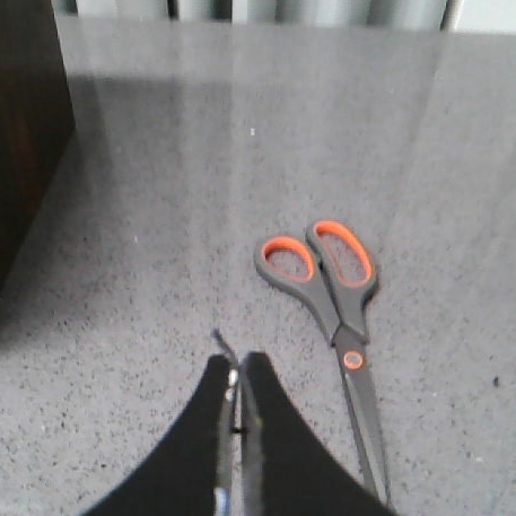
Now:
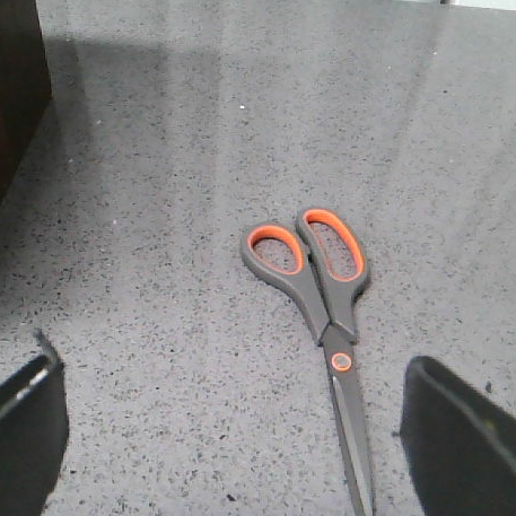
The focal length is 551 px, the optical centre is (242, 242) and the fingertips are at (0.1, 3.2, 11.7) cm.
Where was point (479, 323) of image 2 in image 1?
[485, 322]
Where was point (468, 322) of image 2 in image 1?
[474, 321]
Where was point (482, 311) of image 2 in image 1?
[488, 310]
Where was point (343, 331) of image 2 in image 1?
[354, 332]
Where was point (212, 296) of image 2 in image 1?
[229, 303]
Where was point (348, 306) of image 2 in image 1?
[358, 309]
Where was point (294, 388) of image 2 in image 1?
[308, 386]
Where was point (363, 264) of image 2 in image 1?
[371, 270]
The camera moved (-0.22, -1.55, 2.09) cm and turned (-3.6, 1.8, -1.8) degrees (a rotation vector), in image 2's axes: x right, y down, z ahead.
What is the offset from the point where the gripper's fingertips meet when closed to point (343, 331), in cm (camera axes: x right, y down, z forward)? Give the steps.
Match in image 1: (354, 332)
Lens distortion: small
Without the rotation = (354, 332) rotated by (3.6, -1.8, 1.8) degrees = (333, 300)
Shift in y = 300 - 331 = -31 px
Pixels from centre = 300 - 242 = 58 px
Depth = (focal length · move down - pixels from centre · move ahead) / shift = (551 · (-1.55) - 58 · 2.09) / (-31) = (-854.05 - 121.22) / (-31) = -975.27 / (-31) = 31.5 cm
Right of the camera = (x - centre x) · depth / focal length = (343 - 242) · 31.5 / 551 = 5.8 cm
Down from the camera = (y - centre y) · depth / focal length = (331 - 242) · 31.5 / 551 = 5.1 cm
Offset = (right, down, depth) - fingertips = (5.8, 5.1, 31.5) - (0.1, 3.2, 11.7) = (5.7, 1.9, 19.8) cm
Between the fingers? no
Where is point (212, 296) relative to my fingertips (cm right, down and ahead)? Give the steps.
Match in image 1: (229, 303)
Lens distortion: small
Without the rotation = (229, 303) rotated by (3.6, -1.8, 1.8) degrees = (210, 268)
Shift in y = 268 - 296 = -28 px
Pixels from centre = 268 - 242 = 26 px
Depth = (focal length · move down - pixels from centre · move ahead) / shift = (551 · (-1.55) - 26 · 2.09) / (-28) = (-854.05 - 54.34) / (-28) = -908.39 / (-28) = 32.4 cm
Right of the camera = (x - centre x) · depth / focal length = (212 - 242) · 32.4 / 551 = -1.8 cm
Down from the camera = (y - centre y) · depth / focal length = (296 - 242) · 32.4 / 551 = 3.2 cm
Offset = (right, down, depth) - fingertips = (-1.8, 3.2, 32.4) - (0.1, 3.2, 11.7) = (-1.9, 0.0, 20.7) cm
Between the fingers? no
